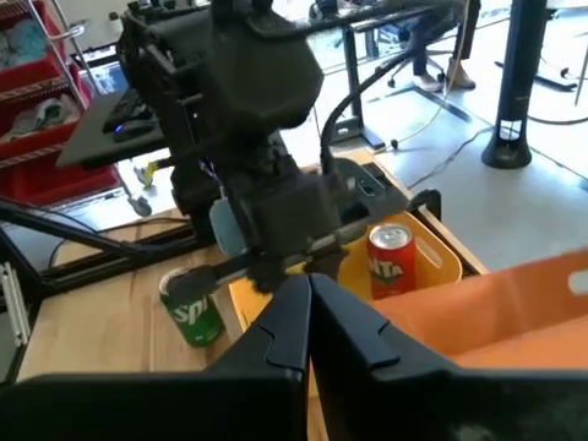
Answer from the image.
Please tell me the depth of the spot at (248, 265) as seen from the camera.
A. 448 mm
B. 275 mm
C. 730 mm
B

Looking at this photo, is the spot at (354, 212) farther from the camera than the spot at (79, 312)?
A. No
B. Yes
A

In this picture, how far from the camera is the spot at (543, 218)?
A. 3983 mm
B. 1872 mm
B

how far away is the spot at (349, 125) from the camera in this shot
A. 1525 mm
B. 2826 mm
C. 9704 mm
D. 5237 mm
B

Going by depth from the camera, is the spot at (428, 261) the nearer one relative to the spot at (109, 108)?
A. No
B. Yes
B

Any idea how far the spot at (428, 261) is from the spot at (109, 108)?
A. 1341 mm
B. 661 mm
A

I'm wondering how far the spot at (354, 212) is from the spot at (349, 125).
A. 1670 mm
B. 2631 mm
B

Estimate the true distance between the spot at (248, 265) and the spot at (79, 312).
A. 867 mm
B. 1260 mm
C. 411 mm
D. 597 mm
D

